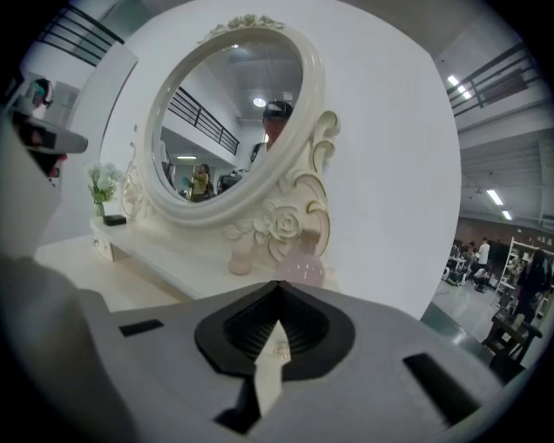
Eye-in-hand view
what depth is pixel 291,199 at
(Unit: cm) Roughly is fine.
24 centimeters.

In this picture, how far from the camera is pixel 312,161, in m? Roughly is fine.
0.23 meters.

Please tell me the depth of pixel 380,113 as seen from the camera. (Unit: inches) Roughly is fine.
8 inches.

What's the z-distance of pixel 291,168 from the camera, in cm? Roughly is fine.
23 centimeters.

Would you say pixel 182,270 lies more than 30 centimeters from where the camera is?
No.

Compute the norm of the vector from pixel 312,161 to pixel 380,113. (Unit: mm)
220 millimeters.

